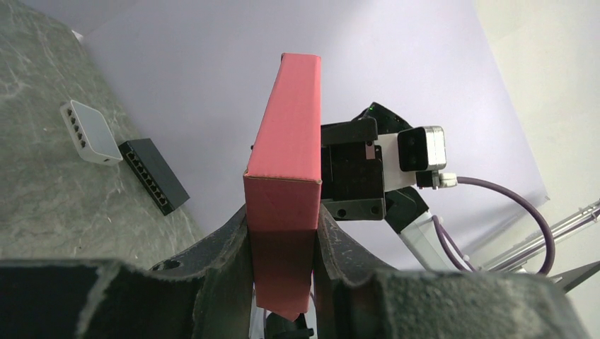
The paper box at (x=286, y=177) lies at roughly 9.7 cm from the camera.
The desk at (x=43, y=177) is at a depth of 37.8 cm.
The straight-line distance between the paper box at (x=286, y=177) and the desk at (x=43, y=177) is 42.3 cm.
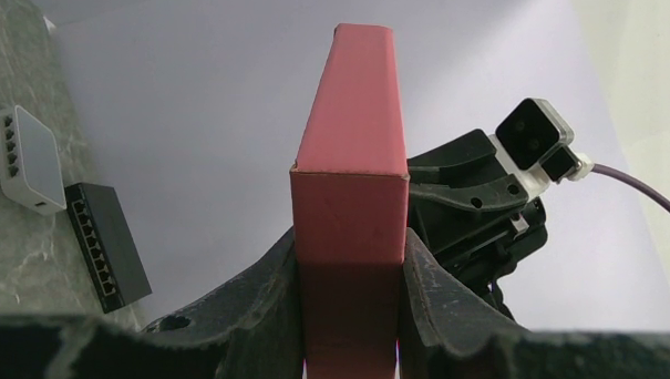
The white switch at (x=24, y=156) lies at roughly 50.6 cm from the camera.
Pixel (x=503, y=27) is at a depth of 85.4 cm.
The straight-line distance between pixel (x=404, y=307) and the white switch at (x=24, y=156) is 52.4 cm.
